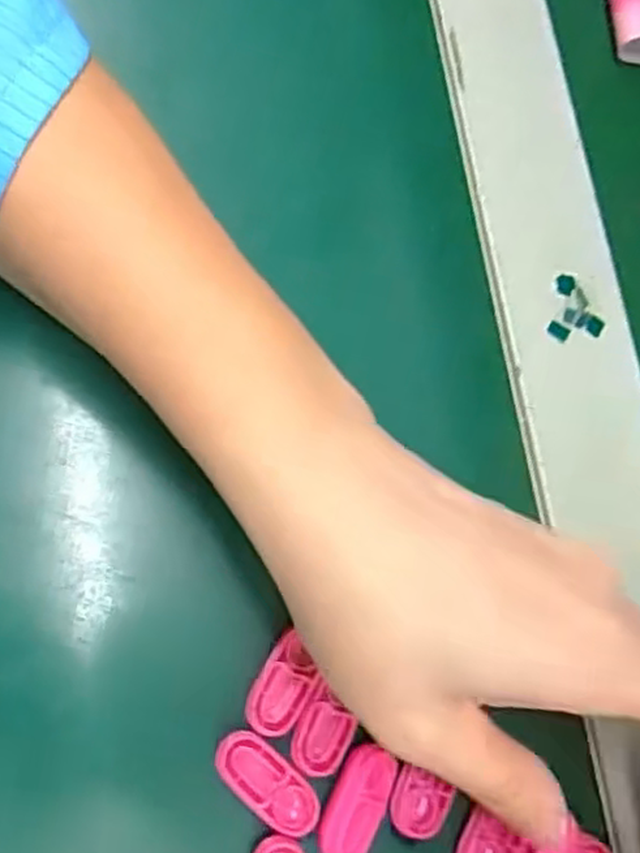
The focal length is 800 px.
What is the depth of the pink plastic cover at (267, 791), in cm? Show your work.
Edges: (222, 738), (314, 830)
True size ≈ 3.7 cm
Size in pixels = √((314 − 222)² + (830 − 738)²) = 130 px
Depth = focal length × true size / size in pixels = 800 × 3.7 / 130 = 22.8 cm
